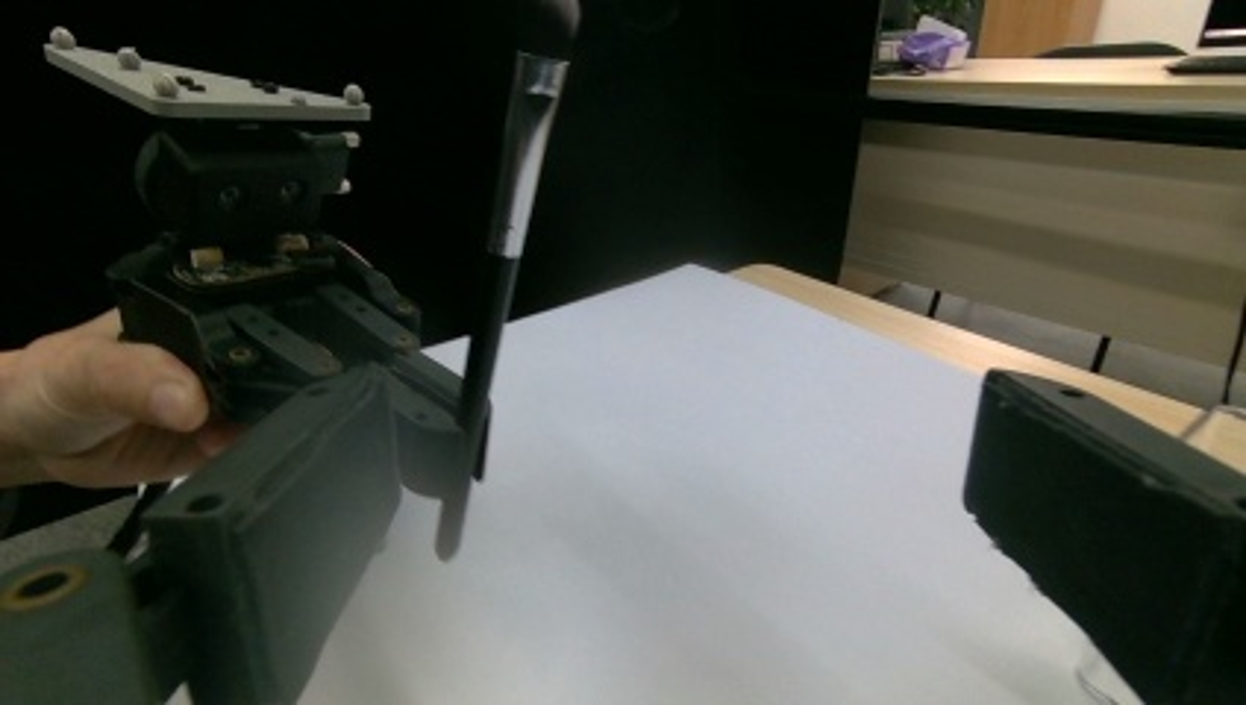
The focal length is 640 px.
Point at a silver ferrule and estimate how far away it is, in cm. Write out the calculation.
Position in the image: (539, 80)
Opposite edges: (504, 253), (543, 57)
Size in pixels = sqrt((543 - 504)^2 + (253 - 57)^2) = 200 px
Actual size: about 3.9 cm
Distance from the camera = focal length * actual size / size in pixels = 640 * 3.9 / 200 = 12.5 cm
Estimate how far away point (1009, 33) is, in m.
3.45
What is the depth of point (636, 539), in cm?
32.5
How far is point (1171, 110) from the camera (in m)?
0.87
